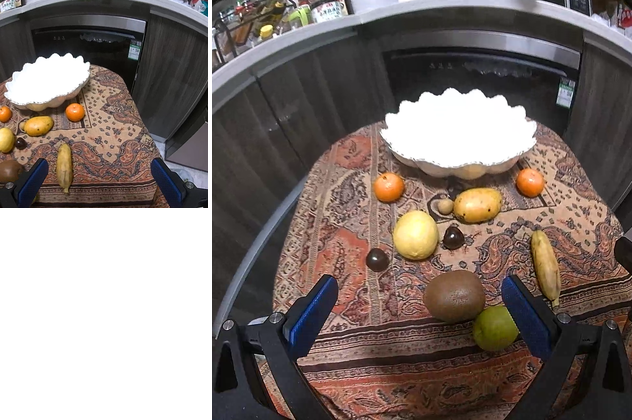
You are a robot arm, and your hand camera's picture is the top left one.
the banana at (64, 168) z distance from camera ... 7.7 inches
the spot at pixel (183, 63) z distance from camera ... 16.5 inches
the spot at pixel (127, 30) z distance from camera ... 16.7 inches
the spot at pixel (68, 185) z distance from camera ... 7.1 inches
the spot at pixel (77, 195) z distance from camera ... 7.1 inches
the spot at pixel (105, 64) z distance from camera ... 22.2 inches
